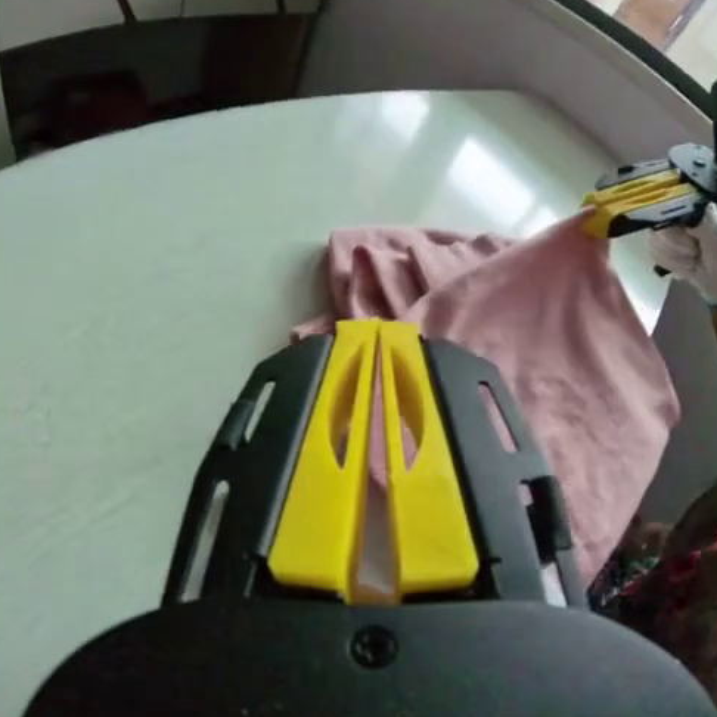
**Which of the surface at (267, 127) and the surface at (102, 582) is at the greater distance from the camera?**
The surface at (267, 127), I'd say.

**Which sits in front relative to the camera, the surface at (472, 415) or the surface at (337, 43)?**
Closer: the surface at (472, 415)

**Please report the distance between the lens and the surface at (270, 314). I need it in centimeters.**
Looks like 25.1 centimeters.

